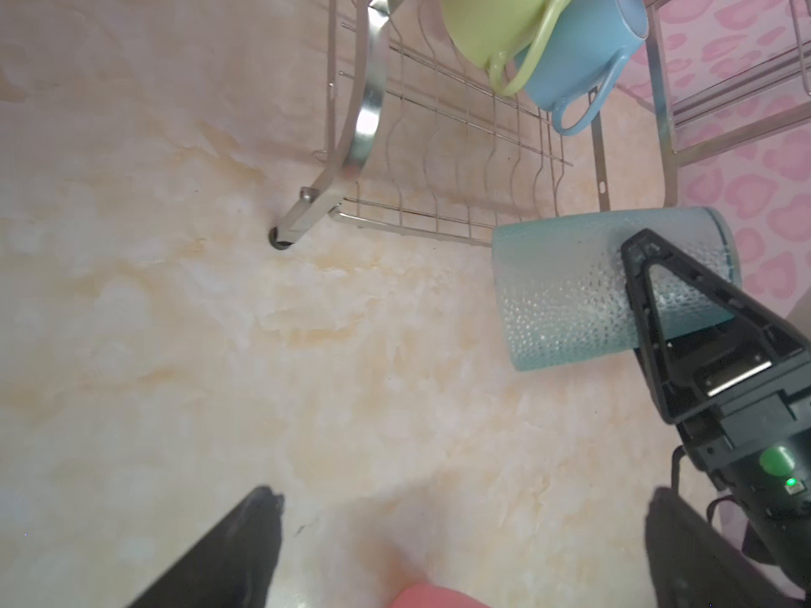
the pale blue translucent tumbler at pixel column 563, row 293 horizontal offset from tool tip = right by 5.3 cm
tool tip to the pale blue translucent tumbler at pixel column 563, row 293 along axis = 11.8 cm
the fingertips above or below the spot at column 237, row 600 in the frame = above
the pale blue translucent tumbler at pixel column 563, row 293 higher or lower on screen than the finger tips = higher
